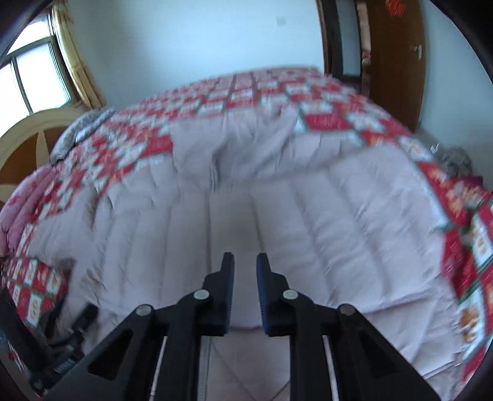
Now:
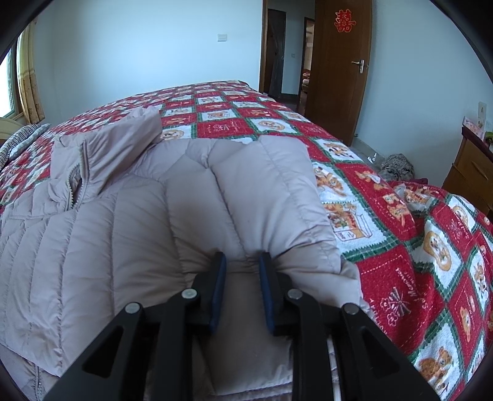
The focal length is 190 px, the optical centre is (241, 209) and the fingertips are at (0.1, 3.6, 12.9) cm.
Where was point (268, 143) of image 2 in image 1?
[390, 156]
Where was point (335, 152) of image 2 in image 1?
[413, 150]
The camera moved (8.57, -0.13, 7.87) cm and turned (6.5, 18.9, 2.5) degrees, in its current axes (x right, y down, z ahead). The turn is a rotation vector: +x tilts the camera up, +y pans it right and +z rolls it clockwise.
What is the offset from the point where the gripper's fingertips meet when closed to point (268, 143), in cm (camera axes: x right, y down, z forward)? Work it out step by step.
Match in image 1: (390, 156)
Lens distortion: too large to triangulate
Estimated depth ≈ 14.8 cm
Right of the camera ≈ 2.2 cm
Down from the camera ≈ -5.4 cm
From the fingertips = (right, down, depth) − fingertips = (2.2, -5.4, 14.8) − (0.1, 3.6, 12.9) = (2.1, -9.0, 1.9) cm
Would closing now pinch that exact spot? no
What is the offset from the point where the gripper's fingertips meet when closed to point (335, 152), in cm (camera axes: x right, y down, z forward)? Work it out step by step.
Match in image 1: (413, 150)
Lens distortion: too large to triangulate
Estimated depth ≈ 27.7 cm
Right of the camera ≈ 15.6 cm
Down from the camera ≈ -9.5 cm
From the fingertips = (right, down, depth) − fingertips = (15.6, -9.5, 27.7) − (0.1, 3.6, 12.9) = (15.5, -13.1, 14.8) cm
Would closing now pinch that exact spot? no
